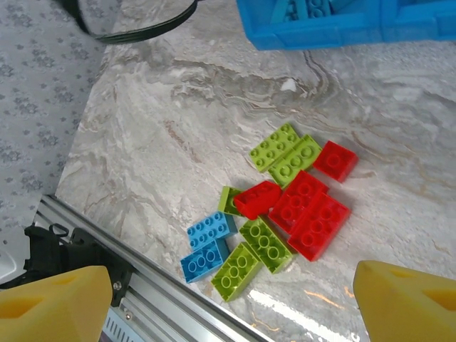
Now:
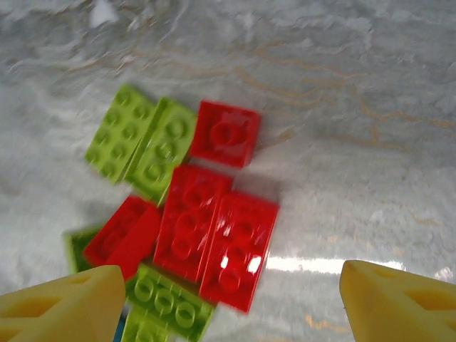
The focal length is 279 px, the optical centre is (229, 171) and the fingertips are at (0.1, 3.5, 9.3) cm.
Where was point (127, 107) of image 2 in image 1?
[284, 134]
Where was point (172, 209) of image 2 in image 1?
[289, 192]
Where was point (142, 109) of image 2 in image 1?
[293, 137]
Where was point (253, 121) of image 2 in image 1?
[353, 160]
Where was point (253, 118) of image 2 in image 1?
[353, 159]
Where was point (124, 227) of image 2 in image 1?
[258, 193]
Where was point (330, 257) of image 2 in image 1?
[372, 253]
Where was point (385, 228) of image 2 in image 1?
[413, 245]
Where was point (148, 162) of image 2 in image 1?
[284, 165]
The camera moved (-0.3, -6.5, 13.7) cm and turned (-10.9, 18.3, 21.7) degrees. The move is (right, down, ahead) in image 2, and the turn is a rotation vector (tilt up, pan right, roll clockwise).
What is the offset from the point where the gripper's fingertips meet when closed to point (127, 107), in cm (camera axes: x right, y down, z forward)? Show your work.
In image 1: (284, 134)
Lens distortion: small
Corrected for the turn = (284, 134) rotated by (10.9, -18.3, -21.7) degrees = (167, 77)
Parallax in x = 167 − 127 = 40 px
Pixels from centre = 167 − 229 = -62 px
Depth = (focal length × move right − pixels from centre × move ahead) / parallax = (279 × (-0.3) − (-62) × 13.7) / 40 = (-83.7 − (-849.4)) / 40 = 765.7 / 40 = 19.1 cm
Right of the camera = (x − centre x) × depth / focal length = (127 − 229) × 19.1 / 279 = -7.0 cm
Down from the camera = (y − centre y) × depth / focal length = (107 − 171) × 19.1 / 279 = -4.4 cm
From the fingertips = (right, down, depth) − fingertips = (-7.0, -4.4, 19.1) − (0.1, 3.5, 9.3) = (-7.1, -7.9, 9.8) cm
Between the fingers? no
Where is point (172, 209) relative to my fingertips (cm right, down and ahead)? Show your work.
In image 1: (289, 192)
Lens distortion: small
Corrected for the turn = (289, 192) rotated by (10.9, -18.3, -21.7) degrees = (194, 133)
Parallax in y = 133 − 209 = -76 px
Pixels from centre = 133 − 171 = -38 px
Depth = (focal length × move down − pixels from centre × move ahead) / parallax = (279 × (-6.5) − (-38) × 13.7) / (-76) = (-1813.5 − (-520.6)) / (-76) = -1292.9 / (-76) = 17.0 cm
Right of the camera = (x − centre x) × depth / focal length = (172 − 229) × 17.0 / 279 = -3.5 cm
Down from the camera = (y − centre y) × depth / focal length = (209 − 171) × 17.0 / 279 = 2.3 cm
From the fingertips = (right, down, depth) − fingertips = (-3.5, 2.3, 17.0) − (0.1, 3.5, 9.3) = (-3.6, -1.2, 7.7) cm
Between the fingers? no
